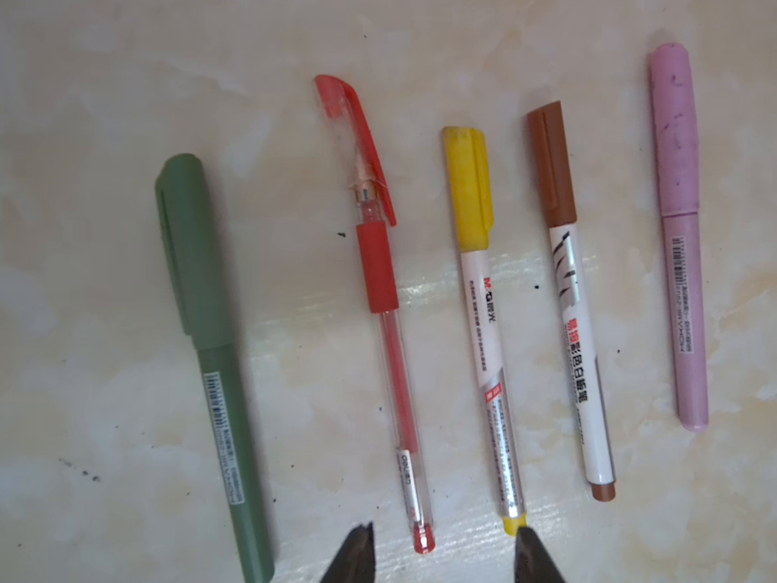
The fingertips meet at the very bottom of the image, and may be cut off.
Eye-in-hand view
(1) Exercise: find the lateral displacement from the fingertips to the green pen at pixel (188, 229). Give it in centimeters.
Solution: Left 7.9 centimeters
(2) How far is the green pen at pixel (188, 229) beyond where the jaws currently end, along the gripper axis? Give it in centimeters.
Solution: 7.5 centimeters
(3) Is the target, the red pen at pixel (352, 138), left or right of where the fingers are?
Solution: Left
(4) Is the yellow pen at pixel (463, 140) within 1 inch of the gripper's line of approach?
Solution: No
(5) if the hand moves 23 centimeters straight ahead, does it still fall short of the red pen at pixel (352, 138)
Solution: No
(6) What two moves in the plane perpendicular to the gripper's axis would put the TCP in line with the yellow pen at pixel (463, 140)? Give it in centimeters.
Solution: Right 0.9 centimeters, then up 6.2 centimeters
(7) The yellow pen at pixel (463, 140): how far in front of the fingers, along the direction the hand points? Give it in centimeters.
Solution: 9.8 centimeters
